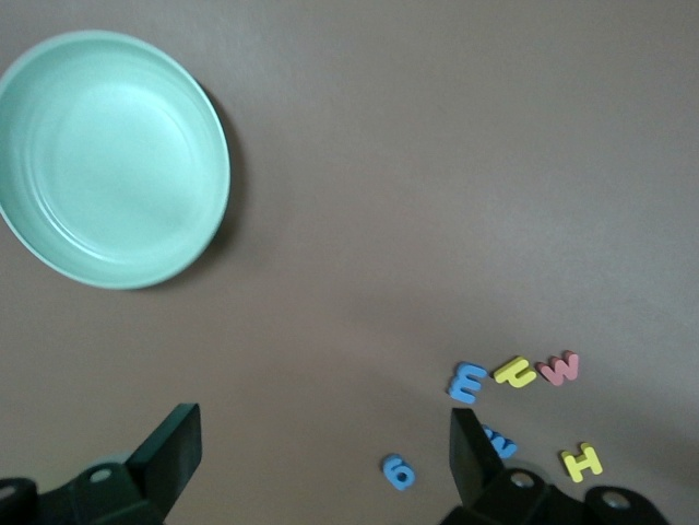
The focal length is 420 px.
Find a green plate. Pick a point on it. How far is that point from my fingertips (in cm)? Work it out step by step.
Where the fingertips would meet: pixel (326, 427), depth ≈ 16.4 cm
Green plate: pixel (115, 168), depth ≈ 35.9 cm
Forward = object depth − fingertip depth = 35.9 − 16.4 = 19.5 cm
Right of the fingertips ≈ -19.3 cm
Down from the fingertips ≈ -14.6 cm
Total distance = √(forward² + right² + down²) = √(19.5² + (-19.3)² + (-14.6)²) = 31.1 cm
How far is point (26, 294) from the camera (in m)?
0.384
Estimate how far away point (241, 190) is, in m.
0.366
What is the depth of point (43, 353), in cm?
39.5
